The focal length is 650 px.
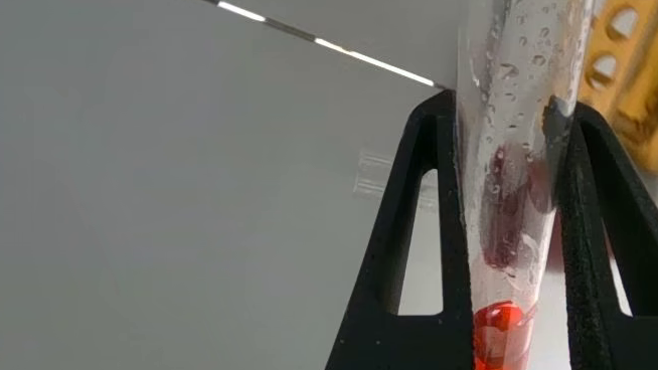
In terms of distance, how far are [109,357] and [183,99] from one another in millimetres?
213

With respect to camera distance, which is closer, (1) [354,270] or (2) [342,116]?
(2) [342,116]

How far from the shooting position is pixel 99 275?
1.692 ft

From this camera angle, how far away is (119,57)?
45.8 centimetres

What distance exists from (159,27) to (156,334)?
245 mm

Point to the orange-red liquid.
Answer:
(496, 360)

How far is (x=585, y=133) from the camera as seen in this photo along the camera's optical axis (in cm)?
11.3

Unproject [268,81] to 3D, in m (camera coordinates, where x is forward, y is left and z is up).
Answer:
(0.509, 0.044, 0.080)

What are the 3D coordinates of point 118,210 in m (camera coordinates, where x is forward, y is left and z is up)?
(0.502, 0.147, -0.017)

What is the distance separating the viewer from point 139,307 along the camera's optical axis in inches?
21.31

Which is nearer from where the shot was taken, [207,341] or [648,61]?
[648,61]

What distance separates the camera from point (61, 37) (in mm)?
438

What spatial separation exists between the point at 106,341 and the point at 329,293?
0.613 feet

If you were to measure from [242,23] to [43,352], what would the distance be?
0.279 metres

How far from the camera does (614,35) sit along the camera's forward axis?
36.3 cm

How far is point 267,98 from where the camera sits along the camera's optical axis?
20.23 inches

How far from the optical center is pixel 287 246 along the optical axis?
579 millimetres

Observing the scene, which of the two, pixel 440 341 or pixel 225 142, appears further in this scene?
pixel 225 142
